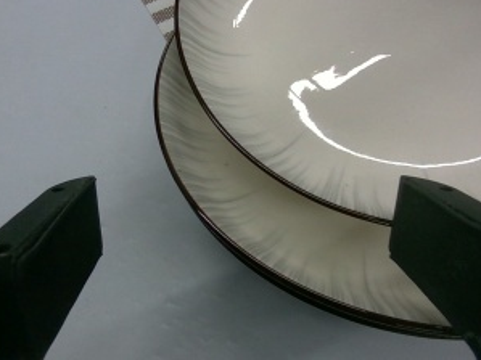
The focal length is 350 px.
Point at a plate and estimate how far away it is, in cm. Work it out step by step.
Position in the image: (361, 277)
Edges: (157, 108), (418, 334)
Span in pixels = √((418 - 157)² + (334 - 108)²) = 345 px
Real span ≈ 10.5 cm
Depth = focal length · real span / span in pixels = 350 · 10.5 / 345 = 10.7 cm
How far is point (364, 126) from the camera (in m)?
0.153
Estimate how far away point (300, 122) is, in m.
0.155
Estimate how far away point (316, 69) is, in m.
0.163
